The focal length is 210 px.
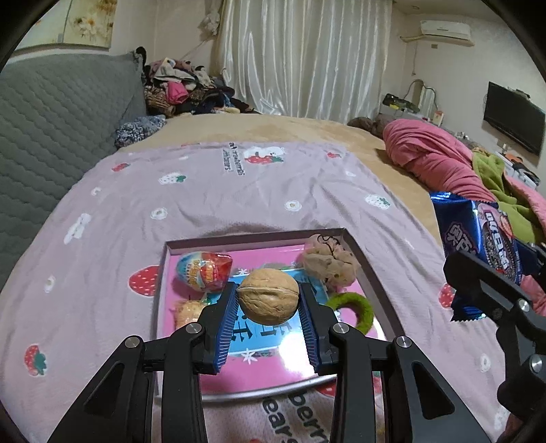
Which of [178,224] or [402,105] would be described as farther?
[402,105]

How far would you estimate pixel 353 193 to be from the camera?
0.506 meters

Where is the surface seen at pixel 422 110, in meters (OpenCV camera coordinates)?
(2.454, -1.980, 2.280)

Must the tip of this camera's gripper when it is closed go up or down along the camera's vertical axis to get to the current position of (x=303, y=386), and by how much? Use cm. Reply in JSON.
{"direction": "down", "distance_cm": 12.1}

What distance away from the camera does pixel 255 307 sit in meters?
0.105

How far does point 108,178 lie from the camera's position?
47.2cm

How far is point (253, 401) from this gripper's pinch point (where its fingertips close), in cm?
15.8

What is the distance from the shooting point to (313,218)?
405 millimetres

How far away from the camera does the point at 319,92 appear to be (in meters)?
2.104

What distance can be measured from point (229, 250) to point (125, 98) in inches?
47.81

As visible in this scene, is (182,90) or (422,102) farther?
(422,102)

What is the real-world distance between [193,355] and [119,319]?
9.62 inches

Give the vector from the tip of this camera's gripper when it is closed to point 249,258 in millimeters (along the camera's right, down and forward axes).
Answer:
(-31, 4, 199)

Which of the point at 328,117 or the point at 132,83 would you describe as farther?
the point at 328,117

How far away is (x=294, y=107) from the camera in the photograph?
2162 mm

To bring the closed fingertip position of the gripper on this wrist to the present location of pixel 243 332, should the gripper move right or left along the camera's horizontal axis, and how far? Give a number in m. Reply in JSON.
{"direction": "left", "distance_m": 0.032}

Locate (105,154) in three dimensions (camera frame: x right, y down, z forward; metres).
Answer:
(-0.761, -0.368, 0.705)

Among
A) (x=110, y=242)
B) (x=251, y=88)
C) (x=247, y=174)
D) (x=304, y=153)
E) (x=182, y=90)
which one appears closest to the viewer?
(x=110, y=242)

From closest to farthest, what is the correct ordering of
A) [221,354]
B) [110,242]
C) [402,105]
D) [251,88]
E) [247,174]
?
[221,354], [110,242], [247,174], [251,88], [402,105]

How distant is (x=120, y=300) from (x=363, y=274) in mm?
373

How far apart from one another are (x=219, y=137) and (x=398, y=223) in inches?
29.65

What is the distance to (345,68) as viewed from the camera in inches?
75.76

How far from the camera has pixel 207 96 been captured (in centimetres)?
137.4

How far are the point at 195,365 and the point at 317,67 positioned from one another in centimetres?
277.7

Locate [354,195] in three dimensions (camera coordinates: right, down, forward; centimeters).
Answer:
(21.4, -9.7, 49.7)

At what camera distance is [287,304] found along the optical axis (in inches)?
4.14

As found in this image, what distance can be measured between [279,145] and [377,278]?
61.4 cm
